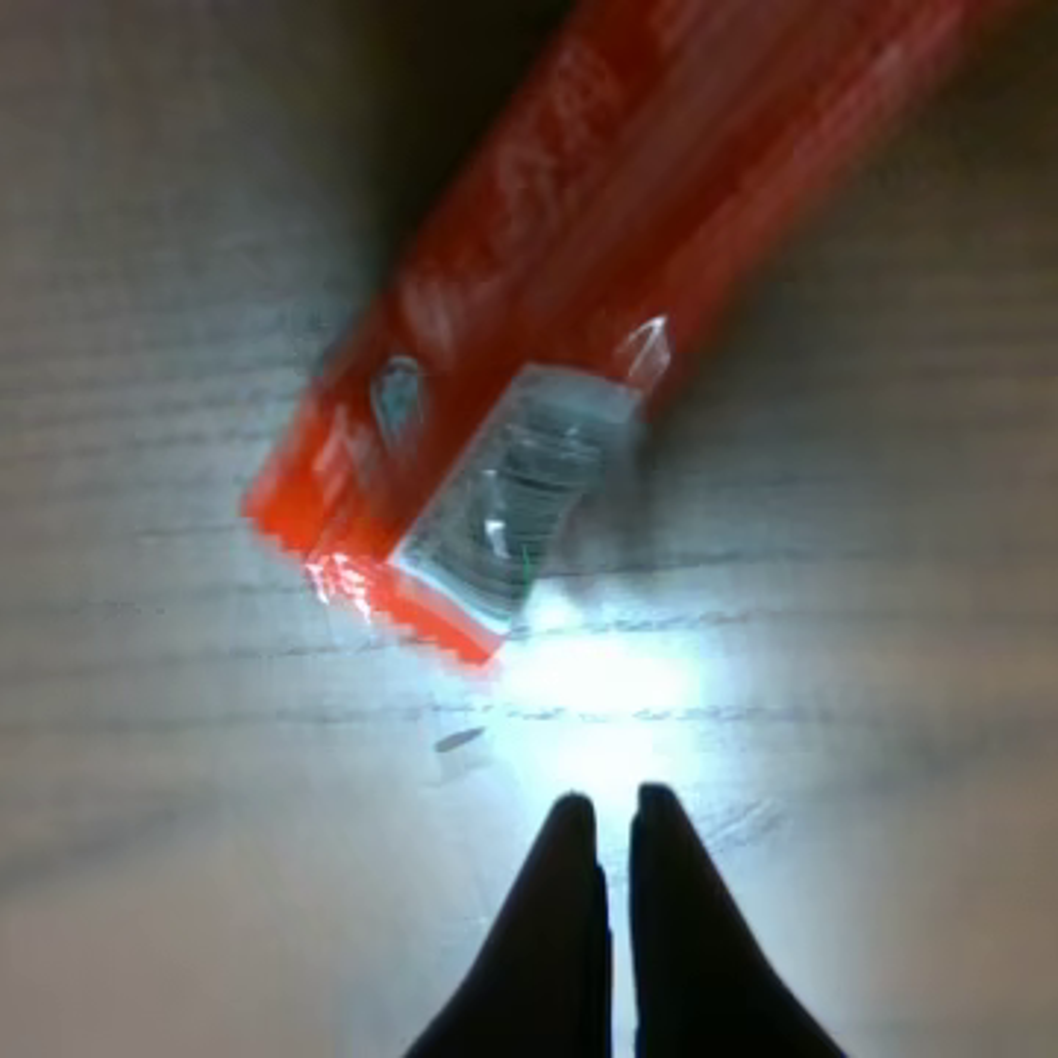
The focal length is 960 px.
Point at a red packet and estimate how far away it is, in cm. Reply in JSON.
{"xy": [700, 107], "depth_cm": 8.3}
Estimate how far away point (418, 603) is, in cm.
10.4
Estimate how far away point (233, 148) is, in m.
0.092
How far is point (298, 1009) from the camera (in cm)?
14.7
